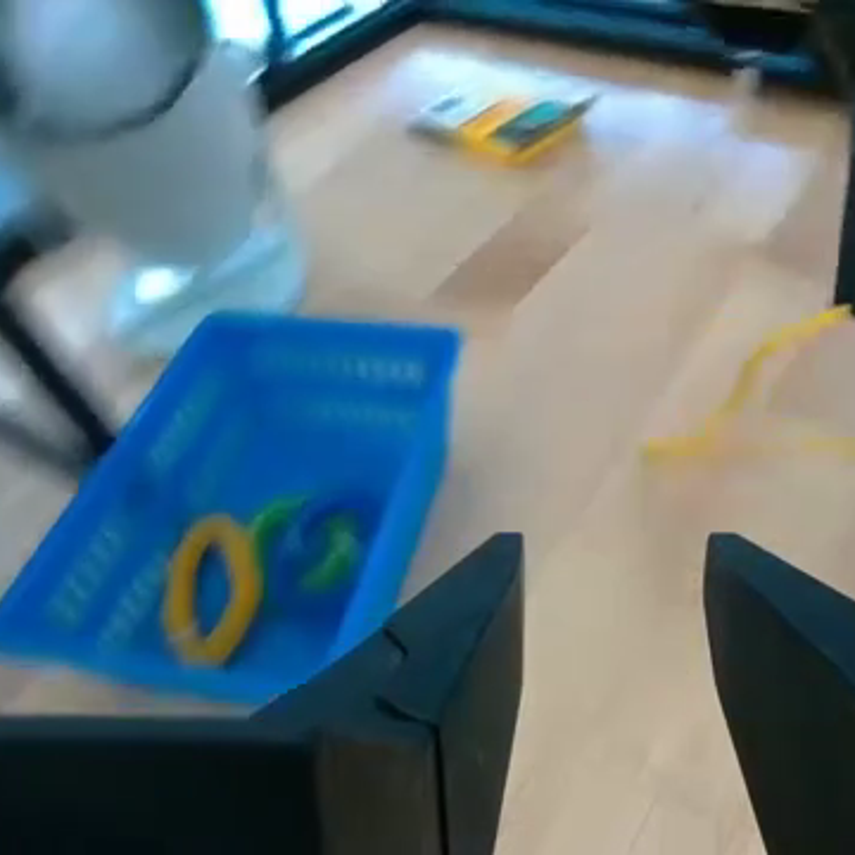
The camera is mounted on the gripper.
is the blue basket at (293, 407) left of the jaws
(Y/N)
Y.
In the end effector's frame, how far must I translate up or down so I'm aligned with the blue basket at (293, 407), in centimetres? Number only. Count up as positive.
-5
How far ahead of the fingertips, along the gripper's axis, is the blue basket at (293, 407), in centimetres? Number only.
23
